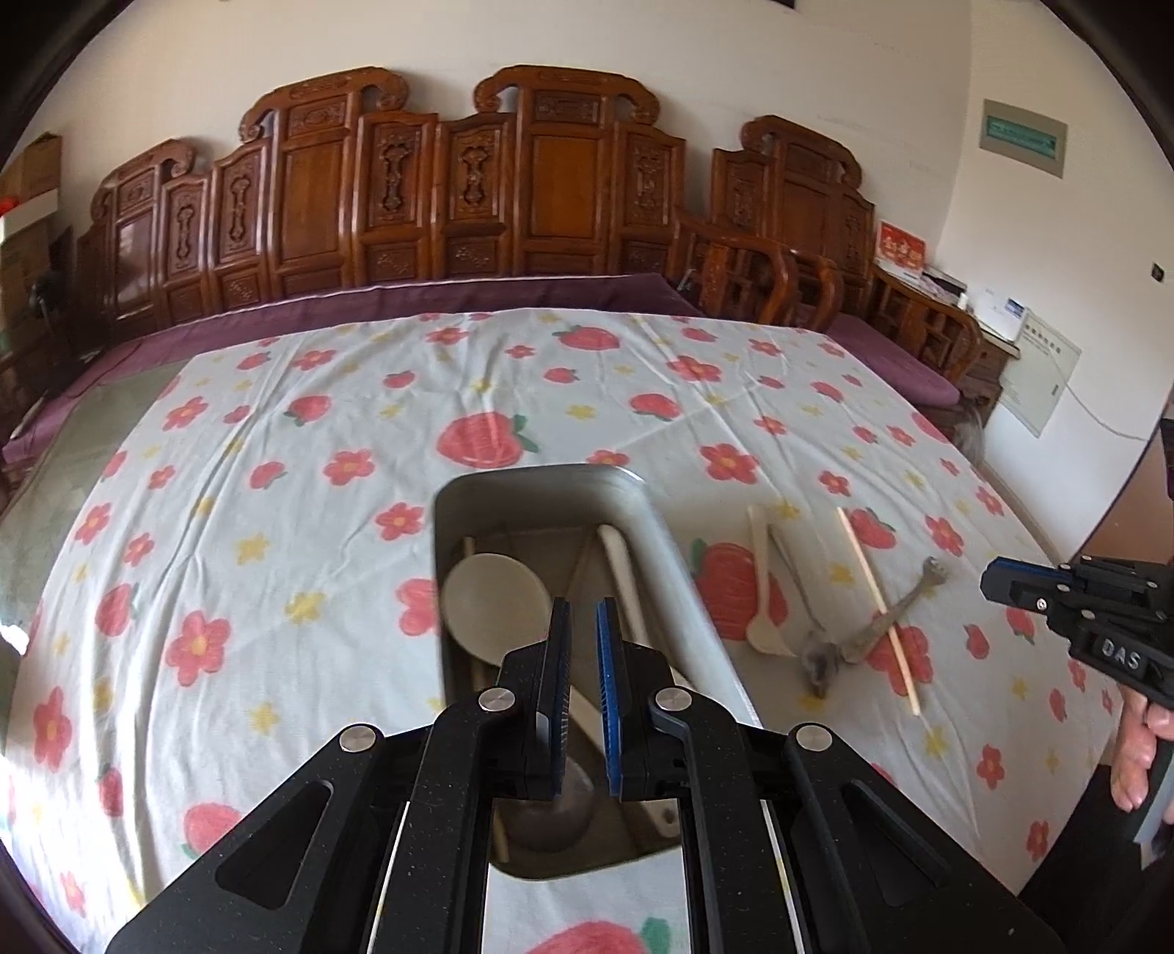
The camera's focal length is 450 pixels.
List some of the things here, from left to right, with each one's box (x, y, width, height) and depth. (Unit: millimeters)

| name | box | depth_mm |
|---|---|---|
| purple seat cushion | [2, 274, 700, 190] | 1048 |
| metal tray | [434, 464, 326, 414] | 291 |
| wooden chopstick | [462, 536, 48, 328] | 214 |
| white plastic spoon | [598, 525, 95, 164] | 277 |
| white plastic spoon | [746, 504, 49, 153] | 253 |
| metal spoon | [801, 557, 148, 141] | 243 |
| purple seat cushion | [826, 313, 134, 95] | 913 |

